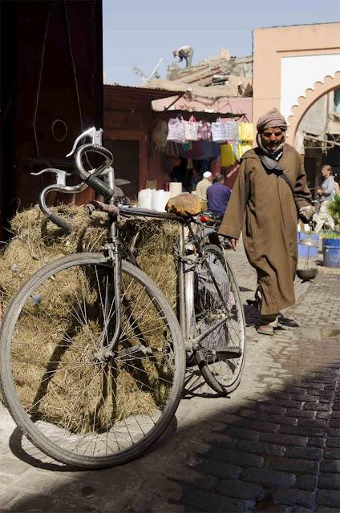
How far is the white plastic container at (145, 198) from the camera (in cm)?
795.7
